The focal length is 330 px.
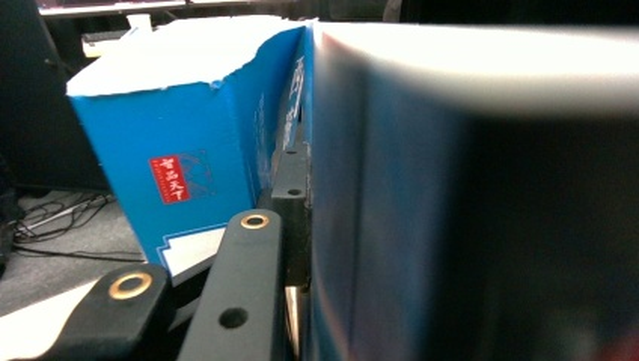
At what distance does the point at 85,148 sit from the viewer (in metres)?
1.371

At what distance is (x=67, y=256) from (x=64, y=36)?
876 mm

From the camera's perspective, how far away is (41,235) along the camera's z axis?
1.436 metres

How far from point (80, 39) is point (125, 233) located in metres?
0.834

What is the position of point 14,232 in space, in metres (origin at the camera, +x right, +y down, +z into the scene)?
(-1.305, 0.221, 1.389)

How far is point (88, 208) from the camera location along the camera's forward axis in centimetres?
159.7

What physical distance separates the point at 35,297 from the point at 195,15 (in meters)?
1.382

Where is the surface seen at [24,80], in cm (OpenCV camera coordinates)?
(-110.5, -37.7, 121.8)

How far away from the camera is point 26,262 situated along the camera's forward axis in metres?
1.314

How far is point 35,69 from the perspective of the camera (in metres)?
1.192

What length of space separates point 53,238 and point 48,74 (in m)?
0.708

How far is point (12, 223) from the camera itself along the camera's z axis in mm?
1408

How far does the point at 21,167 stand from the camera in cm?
146.3

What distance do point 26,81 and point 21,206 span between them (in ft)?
2.366

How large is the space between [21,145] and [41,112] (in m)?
0.233

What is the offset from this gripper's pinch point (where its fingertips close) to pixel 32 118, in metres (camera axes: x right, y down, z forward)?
(-1.166, -0.255, 1.196)

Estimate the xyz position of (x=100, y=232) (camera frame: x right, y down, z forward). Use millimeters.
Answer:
(-983, 232, 1456)

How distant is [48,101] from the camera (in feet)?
4.132

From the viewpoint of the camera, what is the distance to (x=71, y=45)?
1.266 meters

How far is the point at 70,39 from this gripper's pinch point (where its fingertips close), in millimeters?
1630
